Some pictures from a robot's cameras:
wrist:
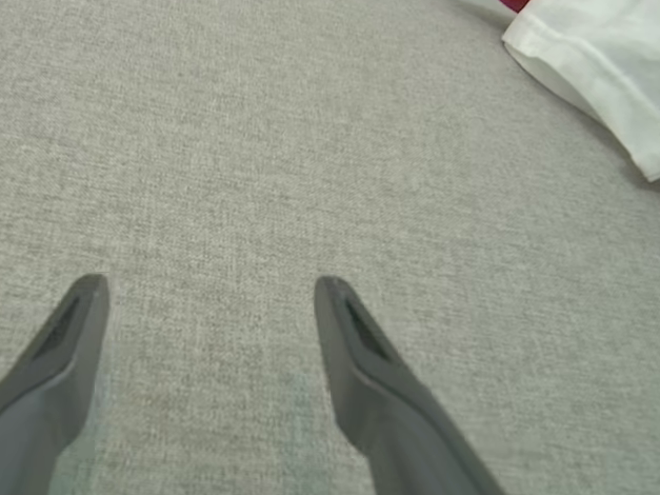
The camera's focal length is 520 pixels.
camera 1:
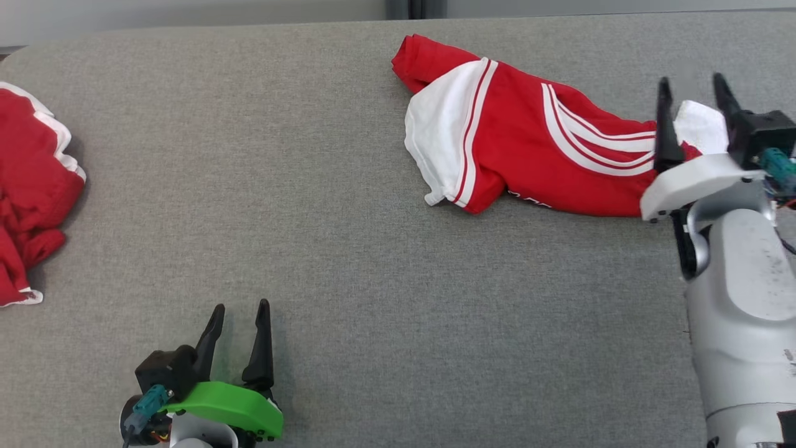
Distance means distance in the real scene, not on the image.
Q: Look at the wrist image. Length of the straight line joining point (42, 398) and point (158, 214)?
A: 78 mm.
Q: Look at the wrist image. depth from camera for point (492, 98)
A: 254 mm.
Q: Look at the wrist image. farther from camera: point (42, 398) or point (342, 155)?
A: Point (342, 155).
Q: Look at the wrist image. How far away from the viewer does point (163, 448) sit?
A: 103 mm.
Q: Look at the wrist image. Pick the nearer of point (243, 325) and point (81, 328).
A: Point (81, 328).
